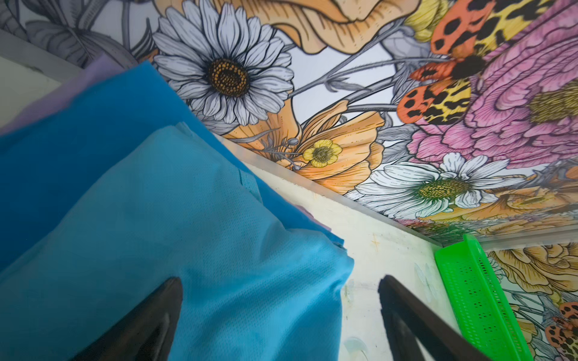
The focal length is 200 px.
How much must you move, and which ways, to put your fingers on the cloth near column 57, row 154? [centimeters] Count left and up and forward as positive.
11.7, 4.8, 4.0
